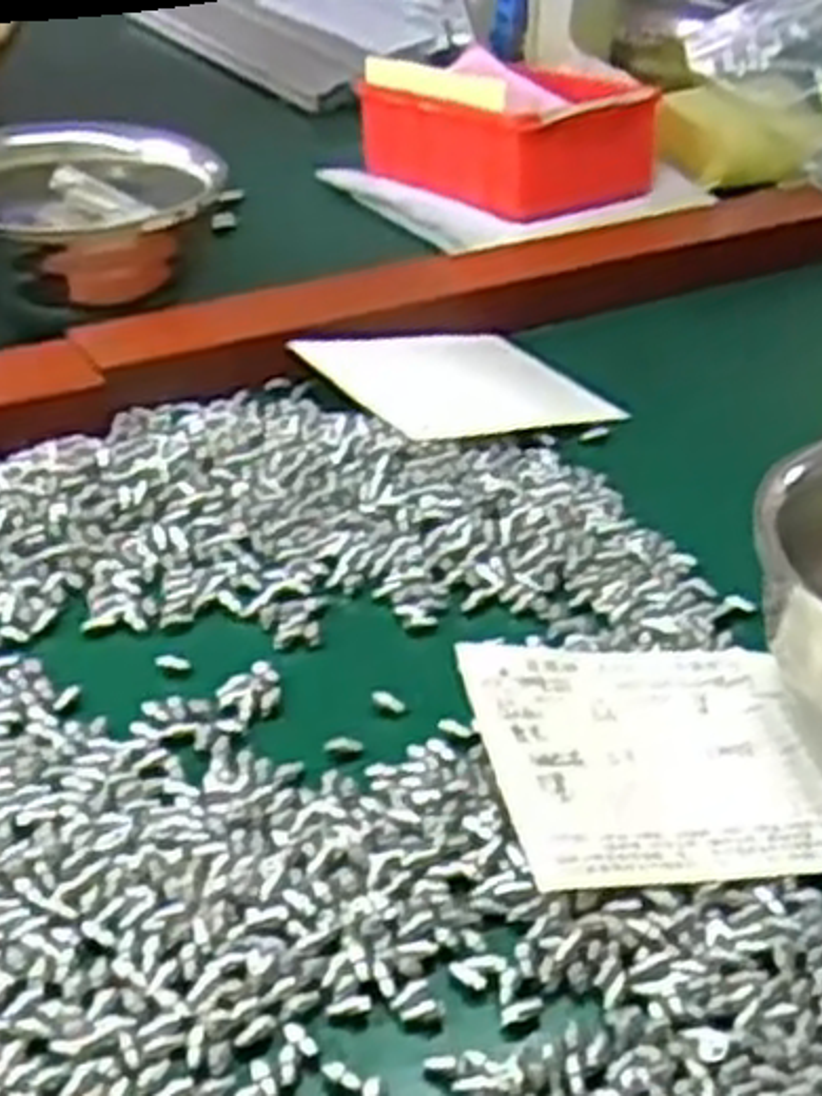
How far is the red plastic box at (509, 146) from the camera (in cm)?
77.5
